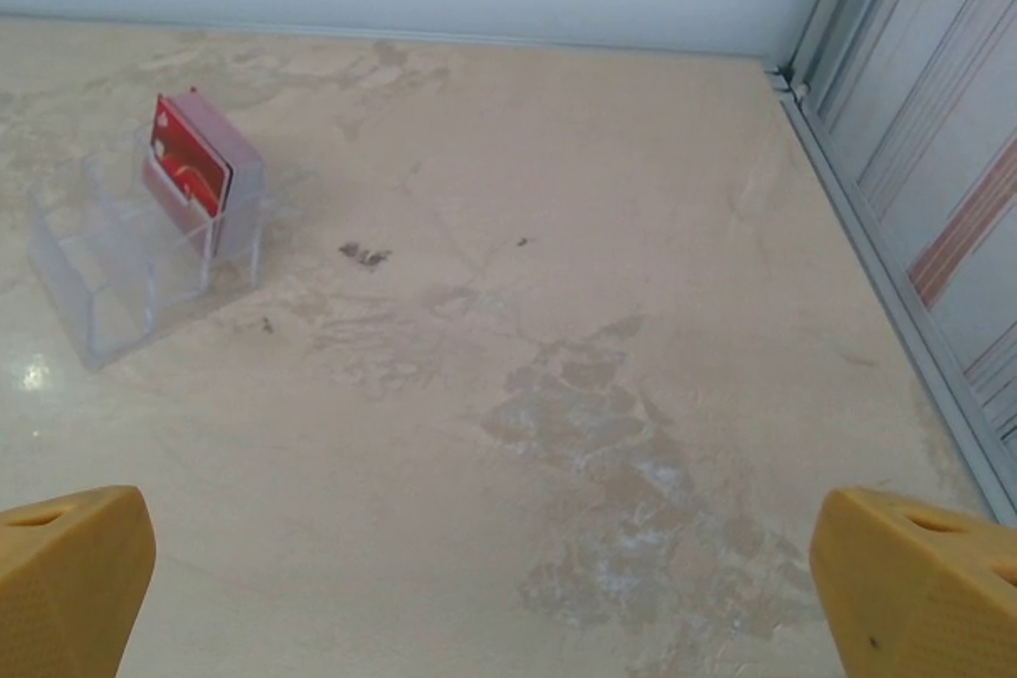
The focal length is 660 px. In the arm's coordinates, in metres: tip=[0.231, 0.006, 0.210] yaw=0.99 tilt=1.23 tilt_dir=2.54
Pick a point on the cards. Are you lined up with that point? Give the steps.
Cards: at (192, 166)
Spot straight below the gripper: below the image
Error right in the image ≈ -0.150 m
Error up in the image ≈ 0.247 m
Image right, in the arm's axes = (cos(yaw), sin(yaw)) = (cos(0.99), sin(0.99)) = (0.549, 0.836)
Image up, in the arm's axes = (-sin(yaw), cos(yaw)) = (-0.836, 0.549)
Move = error right · image right + error up · image up = -0.150 · (0.549, 0.836) + 0.247 · (-0.836, 0.549) = (-0.289, 0.010) m
Goal = tip + move = (0.231, 0.006) + (-0.289, 0.010) = (-0.058, 0.016) m
Length of the move = √((-0.289)² + 0.010²) = 0.289 m
Lined up (within 0.02 m)? 0.289 ≥ 0.02, so no
